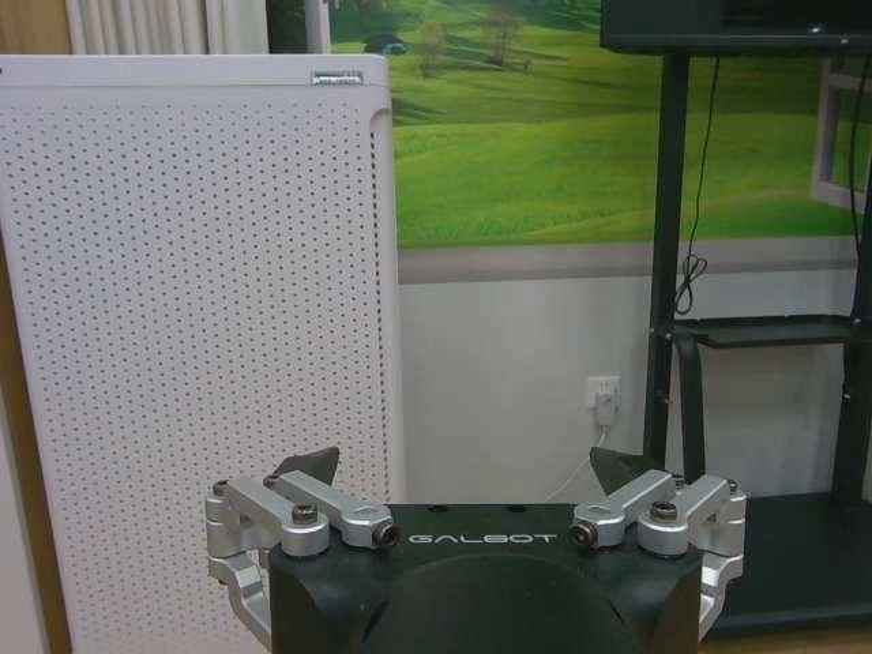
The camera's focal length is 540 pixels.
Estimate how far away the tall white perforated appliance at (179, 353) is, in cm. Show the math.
Actual size ≈ 55.0 cm
Edge pixels: (24, 357), (400, 348)
Apparent size = √((400 - 24)² + (357 - 348)²) = 376 px
Depth = focal length · actual size / apparent size = 540 · 55.0 / 376 = 79.0 cm
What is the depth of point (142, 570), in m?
0.851
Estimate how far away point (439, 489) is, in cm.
143.3
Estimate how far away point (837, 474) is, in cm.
137.7
